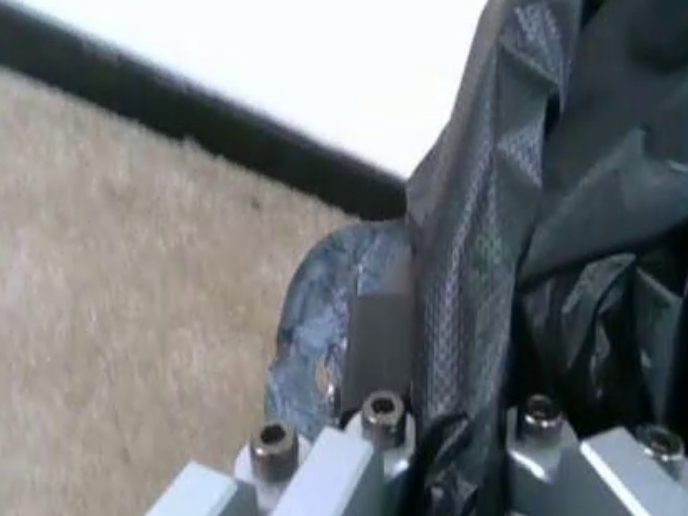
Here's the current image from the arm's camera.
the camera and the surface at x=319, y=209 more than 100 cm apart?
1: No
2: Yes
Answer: 1: No
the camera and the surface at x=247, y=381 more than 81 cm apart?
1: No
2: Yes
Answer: 1: No
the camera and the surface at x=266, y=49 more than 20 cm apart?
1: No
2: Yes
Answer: 2: Yes
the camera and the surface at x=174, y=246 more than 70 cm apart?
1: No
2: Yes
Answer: 1: No
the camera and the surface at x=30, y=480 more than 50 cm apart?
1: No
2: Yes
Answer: 1: No
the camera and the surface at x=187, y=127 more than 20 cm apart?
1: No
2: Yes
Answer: 2: Yes
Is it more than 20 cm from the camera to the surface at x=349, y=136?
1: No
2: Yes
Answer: 2: Yes
